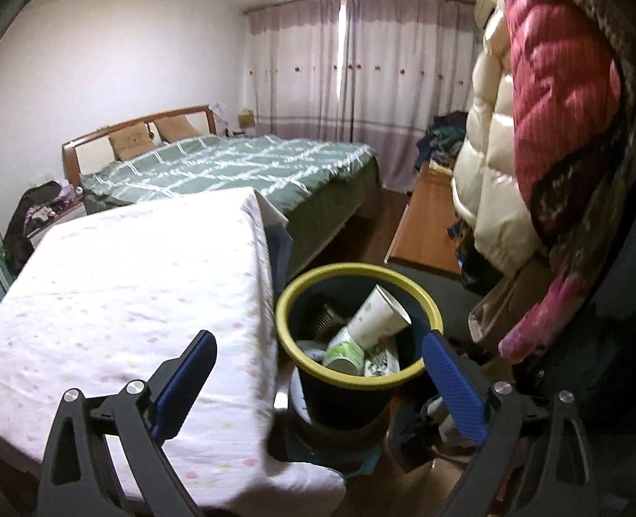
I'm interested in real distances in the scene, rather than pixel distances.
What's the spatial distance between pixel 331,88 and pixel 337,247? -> 207.9 centimeters
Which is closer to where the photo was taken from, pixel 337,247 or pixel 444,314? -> pixel 444,314
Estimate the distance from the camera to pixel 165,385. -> 7.0 centimeters
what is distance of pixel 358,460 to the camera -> 47.6 centimeters
